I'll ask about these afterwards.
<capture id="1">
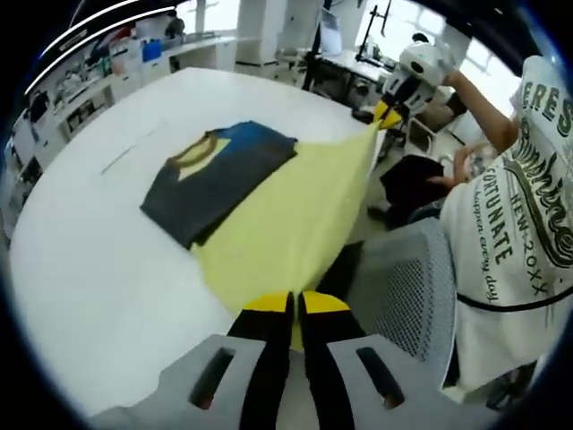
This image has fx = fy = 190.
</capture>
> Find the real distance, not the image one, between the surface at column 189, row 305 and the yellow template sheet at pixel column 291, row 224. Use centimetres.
19.1 cm
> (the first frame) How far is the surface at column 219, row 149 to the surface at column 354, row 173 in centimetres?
29.2 cm
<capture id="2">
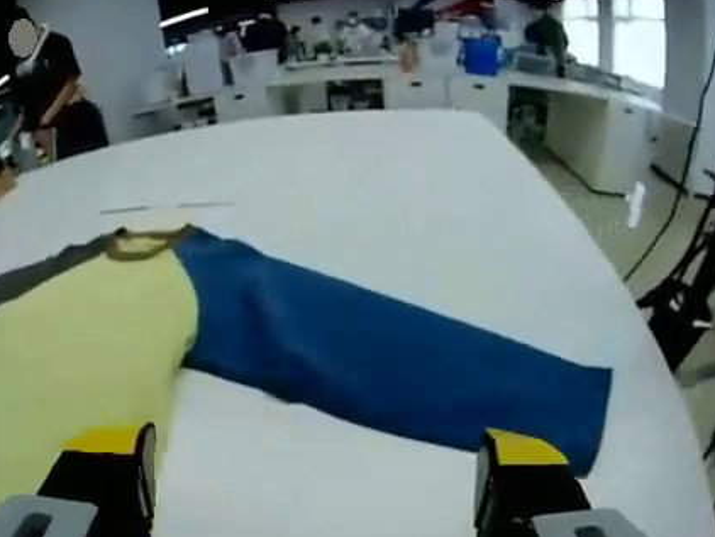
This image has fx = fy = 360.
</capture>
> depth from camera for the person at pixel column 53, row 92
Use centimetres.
105.5 cm
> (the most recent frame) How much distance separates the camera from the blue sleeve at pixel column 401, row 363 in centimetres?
23.1 cm
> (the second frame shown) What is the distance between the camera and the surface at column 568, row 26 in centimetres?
324.1 cm
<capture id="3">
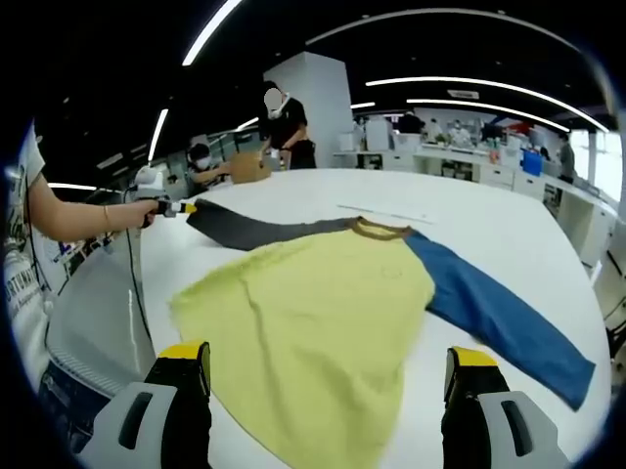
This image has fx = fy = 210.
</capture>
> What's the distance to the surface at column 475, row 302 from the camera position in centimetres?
20.2 cm
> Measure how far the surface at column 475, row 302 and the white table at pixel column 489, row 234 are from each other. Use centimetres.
26.1 cm
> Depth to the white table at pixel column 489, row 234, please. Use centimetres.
35.7 cm
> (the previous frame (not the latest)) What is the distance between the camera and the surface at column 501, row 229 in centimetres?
38.5 cm
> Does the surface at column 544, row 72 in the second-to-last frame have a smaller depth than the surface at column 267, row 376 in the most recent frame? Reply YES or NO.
NO
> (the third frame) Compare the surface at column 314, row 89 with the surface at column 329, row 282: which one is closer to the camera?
the surface at column 329, row 282
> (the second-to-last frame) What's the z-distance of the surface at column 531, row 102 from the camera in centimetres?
322.3 cm
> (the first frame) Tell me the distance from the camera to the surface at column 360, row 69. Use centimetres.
62.7 cm
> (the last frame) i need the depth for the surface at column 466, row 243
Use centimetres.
34.3 cm
